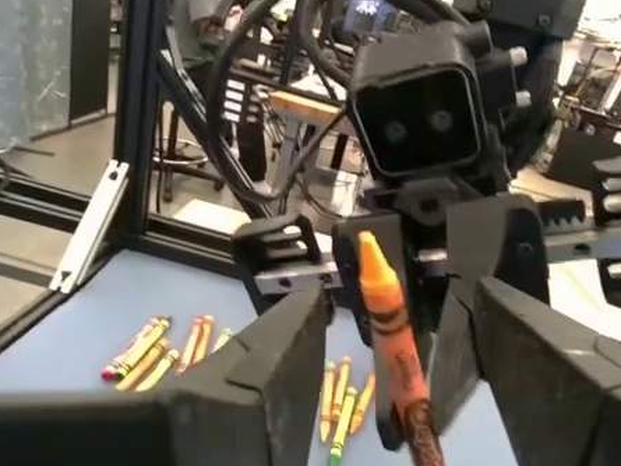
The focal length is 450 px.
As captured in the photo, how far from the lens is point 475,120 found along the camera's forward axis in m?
0.169

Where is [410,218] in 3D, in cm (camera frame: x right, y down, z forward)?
(4.1, -0.6, 18.2)

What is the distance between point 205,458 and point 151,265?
0.528 meters

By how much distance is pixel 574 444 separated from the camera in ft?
0.208

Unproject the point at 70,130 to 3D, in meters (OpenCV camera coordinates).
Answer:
(-1.597, -0.688, 3.153)

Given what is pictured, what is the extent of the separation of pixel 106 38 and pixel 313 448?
3421 millimetres

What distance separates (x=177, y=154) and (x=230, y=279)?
2.495 metres

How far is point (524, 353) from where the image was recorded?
3.02 inches

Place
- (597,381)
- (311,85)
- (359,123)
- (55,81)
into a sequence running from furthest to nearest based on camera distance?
1. (55,81)
2. (311,85)
3. (359,123)
4. (597,381)

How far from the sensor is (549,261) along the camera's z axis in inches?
6.39

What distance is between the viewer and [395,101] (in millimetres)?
168

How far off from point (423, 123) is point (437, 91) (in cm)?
1.4

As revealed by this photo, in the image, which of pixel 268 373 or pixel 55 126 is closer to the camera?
pixel 268 373

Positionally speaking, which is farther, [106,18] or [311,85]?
[106,18]

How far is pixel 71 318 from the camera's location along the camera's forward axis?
1.445 ft

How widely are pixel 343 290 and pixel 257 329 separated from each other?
0.120 meters

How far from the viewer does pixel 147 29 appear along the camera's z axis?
461 millimetres

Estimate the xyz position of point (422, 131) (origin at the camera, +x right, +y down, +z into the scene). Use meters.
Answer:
(0.045, -0.040, 0.175)

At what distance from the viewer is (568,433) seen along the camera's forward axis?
0.065 metres

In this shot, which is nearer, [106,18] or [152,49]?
[152,49]

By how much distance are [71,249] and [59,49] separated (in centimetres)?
280.0

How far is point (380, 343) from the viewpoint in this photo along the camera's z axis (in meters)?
0.103

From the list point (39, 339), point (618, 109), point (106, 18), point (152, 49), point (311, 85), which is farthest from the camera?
point (618, 109)
